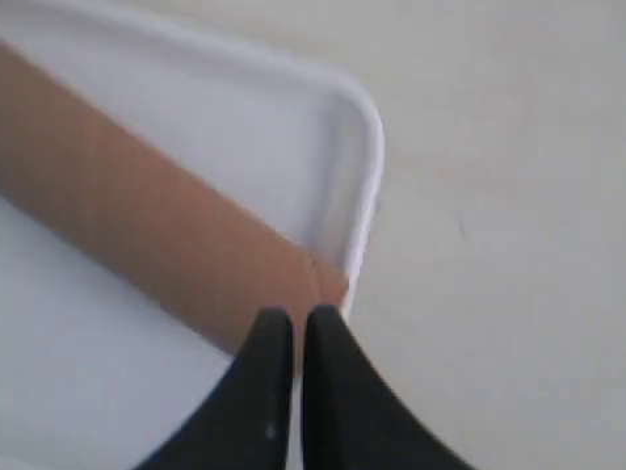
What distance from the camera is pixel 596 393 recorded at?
0.302 metres

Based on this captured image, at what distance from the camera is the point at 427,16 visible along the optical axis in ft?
0.929

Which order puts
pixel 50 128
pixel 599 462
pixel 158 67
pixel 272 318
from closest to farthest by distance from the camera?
1. pixel 272 318
2. pixel 50 128
3. pixel 158 67
4. pixel 599 462

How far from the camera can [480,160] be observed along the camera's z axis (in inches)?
11.49

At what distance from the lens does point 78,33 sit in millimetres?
278

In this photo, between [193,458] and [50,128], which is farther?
[50,128]

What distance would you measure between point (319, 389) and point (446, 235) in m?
0.211

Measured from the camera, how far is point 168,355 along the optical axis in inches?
11.63

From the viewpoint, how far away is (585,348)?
300 mm

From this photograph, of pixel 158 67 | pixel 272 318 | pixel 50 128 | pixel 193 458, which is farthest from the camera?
pixel 158 67

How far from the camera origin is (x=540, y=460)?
11.91 inches

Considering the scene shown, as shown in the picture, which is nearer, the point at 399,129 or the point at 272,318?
the point at 272,318

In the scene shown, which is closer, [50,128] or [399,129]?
[50,128]

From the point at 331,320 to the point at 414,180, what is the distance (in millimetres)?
189

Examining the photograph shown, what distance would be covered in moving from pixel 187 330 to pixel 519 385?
0.497 feet

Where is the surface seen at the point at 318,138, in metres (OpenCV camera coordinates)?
(0.002, -0.043, 0.286)

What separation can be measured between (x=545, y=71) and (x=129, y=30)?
185 mm

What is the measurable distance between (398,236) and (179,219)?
4.05 inches

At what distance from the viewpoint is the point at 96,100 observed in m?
0.283

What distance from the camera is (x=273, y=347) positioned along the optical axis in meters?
0.101

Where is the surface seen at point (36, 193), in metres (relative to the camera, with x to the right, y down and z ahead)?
(-0.106, -0.016, 0.247)

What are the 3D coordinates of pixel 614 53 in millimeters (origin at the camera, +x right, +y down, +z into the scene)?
(135, -81, 288)

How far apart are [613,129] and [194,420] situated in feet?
0.877
